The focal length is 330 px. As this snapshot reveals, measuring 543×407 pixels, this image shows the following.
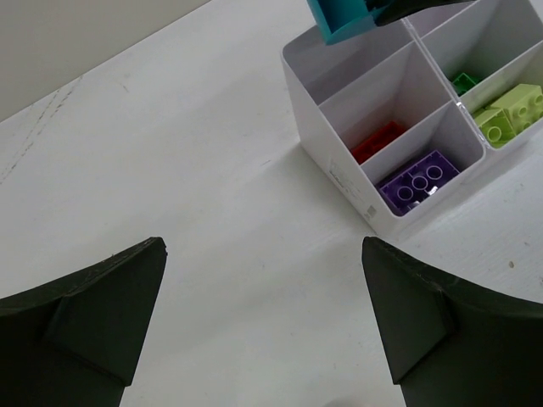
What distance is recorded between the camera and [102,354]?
0.098 meters

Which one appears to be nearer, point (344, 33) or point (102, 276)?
point (102, 276)

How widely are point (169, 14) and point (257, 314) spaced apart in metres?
0.409

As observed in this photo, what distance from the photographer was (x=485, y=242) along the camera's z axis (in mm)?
301

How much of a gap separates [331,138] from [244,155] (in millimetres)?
140

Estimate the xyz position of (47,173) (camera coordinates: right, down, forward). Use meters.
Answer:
(-0.284, -0.044, 0.411)

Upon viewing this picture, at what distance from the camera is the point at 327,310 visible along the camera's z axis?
0.305 m

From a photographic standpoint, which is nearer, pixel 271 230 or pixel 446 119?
pixel 446 119

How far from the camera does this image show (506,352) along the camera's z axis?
0.058 m

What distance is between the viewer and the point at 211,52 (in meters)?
0.432

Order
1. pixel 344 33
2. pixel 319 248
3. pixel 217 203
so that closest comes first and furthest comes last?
1. pixel 344 33
2. pixel 319 248
3. pixel 217 203

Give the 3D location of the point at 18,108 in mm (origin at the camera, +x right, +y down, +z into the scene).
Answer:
(-348, -137, 447)

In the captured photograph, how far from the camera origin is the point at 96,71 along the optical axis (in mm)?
454

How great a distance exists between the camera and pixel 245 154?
0.373 meters

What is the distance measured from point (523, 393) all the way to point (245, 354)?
0.274m

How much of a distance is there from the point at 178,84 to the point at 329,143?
0.825 ft

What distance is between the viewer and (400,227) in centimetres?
28.5

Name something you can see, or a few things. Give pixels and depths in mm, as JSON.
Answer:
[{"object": "purple brick", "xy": [417, 180], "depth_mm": 289}]
